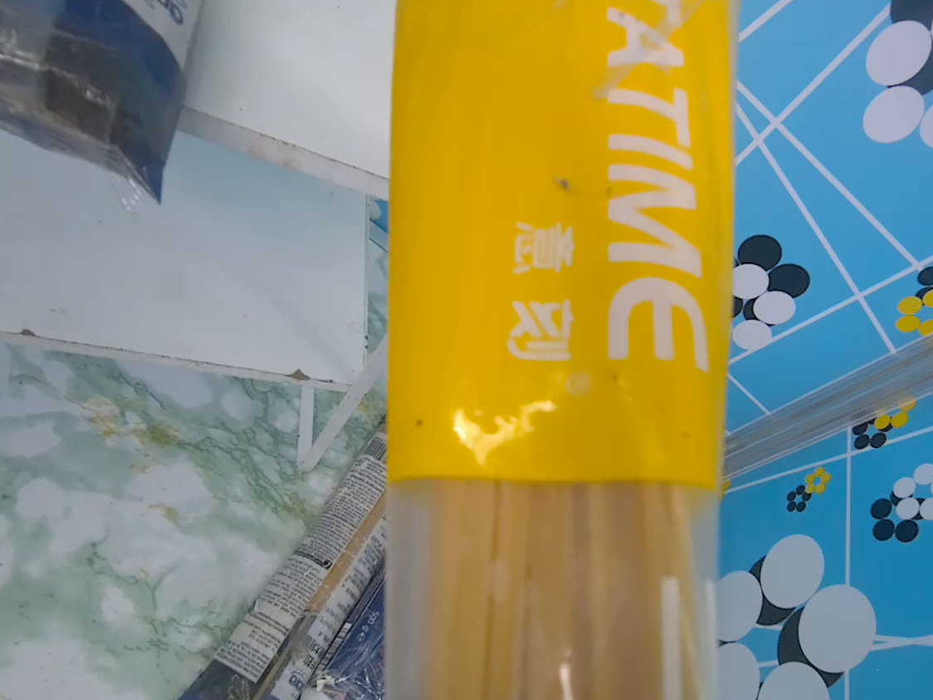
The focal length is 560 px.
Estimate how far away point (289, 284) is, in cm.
37.3
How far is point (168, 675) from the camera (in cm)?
38.3
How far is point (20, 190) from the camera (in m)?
0.306
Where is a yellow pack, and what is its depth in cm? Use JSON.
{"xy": [567, 5], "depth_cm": 8.0}
